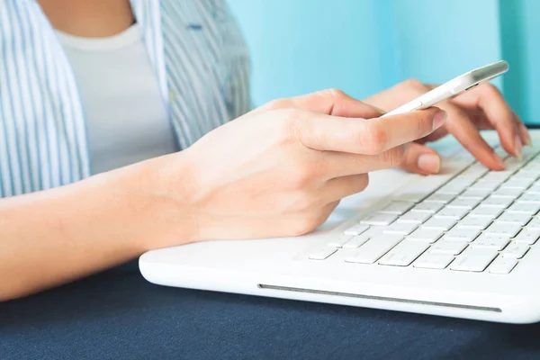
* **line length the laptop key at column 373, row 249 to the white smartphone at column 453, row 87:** 9.6 centimetres
